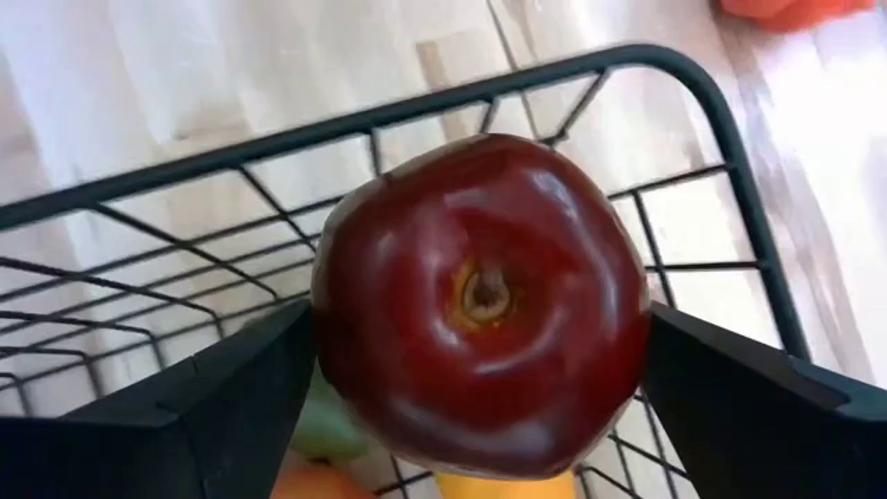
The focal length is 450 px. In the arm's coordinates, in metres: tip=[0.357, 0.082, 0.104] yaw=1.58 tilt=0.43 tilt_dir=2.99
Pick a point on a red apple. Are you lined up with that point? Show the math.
Red apple: pixel (477, 319)
Going straight down, the gripper lands at: (484, 322)
Offset right in the image ~ -0.006 m
Offset up in the image ~ 0.004 m
Image right, in the arm's axes = (cos(yaw), sin(yaw)) = (cos(1.58), sin(1.58)) = (-0.009, 1.000)
Image up, in the arm's axes = (-sin(yaw), cos(yaw)) = (-1.000, -0.009)
Move = offset right * image right + offset up * image up = -0.006 * (-0.009, 1.000) + 0.004 * (-1.000, -0.009) = (-0.004, -0.006) m
Goal = tip + move = (0.357, 0.082) + (-0.004, -0.006) = (0.353, 0.076) m
Distance to move = sqrt((-0.004)**2 + (-0.006)**2) = 0.007 m
Lined up (within 0.02 m)? 0.007 < 0.02, so yes
